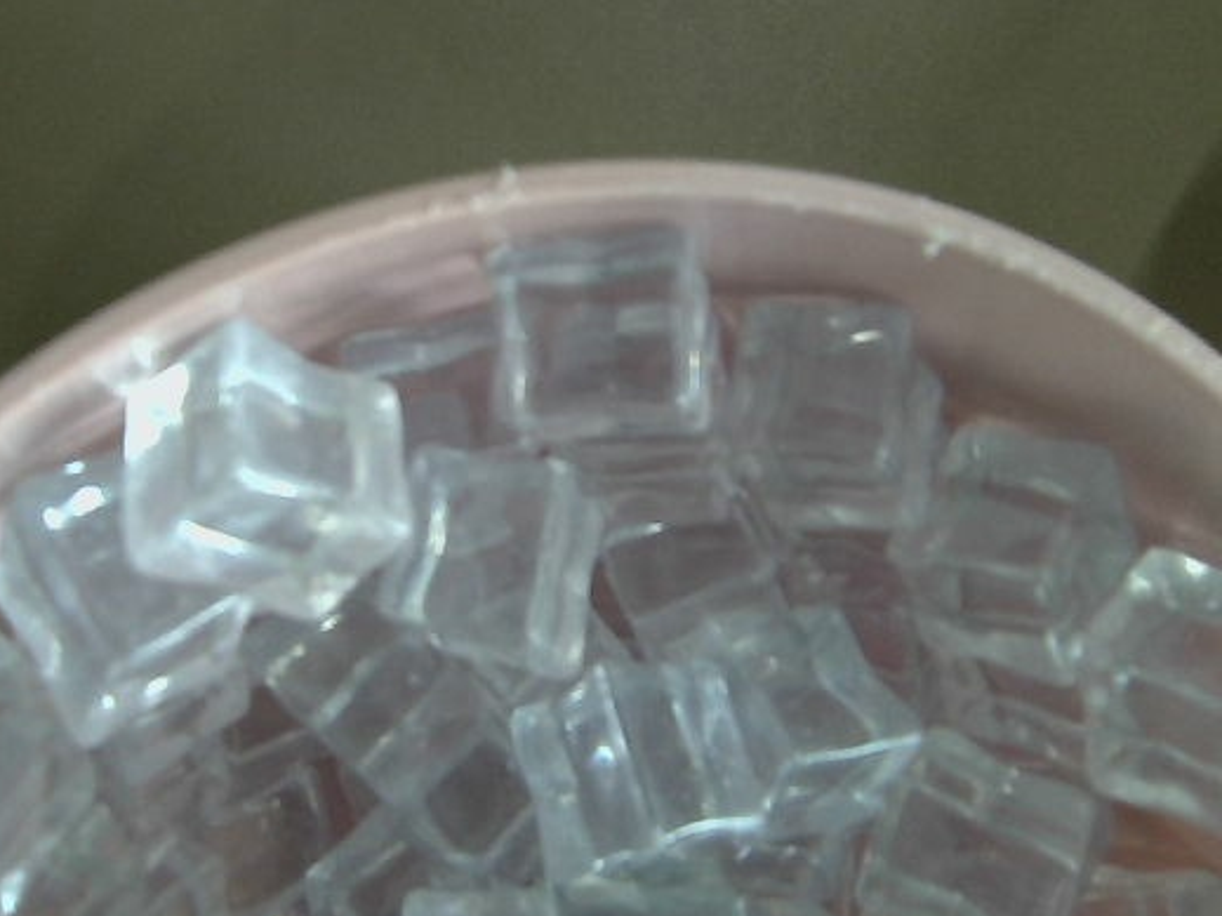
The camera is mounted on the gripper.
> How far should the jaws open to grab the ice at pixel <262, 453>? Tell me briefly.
Looks like 0.031 metres.
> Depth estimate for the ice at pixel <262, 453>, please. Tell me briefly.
It's about 0.114 metres away.
